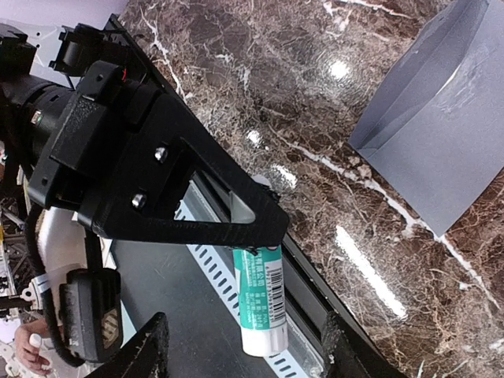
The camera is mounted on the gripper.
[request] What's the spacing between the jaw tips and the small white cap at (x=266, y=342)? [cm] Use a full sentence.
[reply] Distance from the claw tips to the small white cap at (x=266, y=342) is estimated at 3.0 centimetres.
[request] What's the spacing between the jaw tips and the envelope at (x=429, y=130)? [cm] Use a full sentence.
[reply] Distance from the claw tips to the envelope at (x=429, y=130) is estimated at 20.7 centimetres.
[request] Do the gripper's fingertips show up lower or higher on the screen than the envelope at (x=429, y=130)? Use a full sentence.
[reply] In the camera image, the gripper's fingertips appear lower than the envelope at (x=429, y=130).
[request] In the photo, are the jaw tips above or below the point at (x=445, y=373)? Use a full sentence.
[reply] In the photo, the jaw tips are above the point at (x=445, y=373).
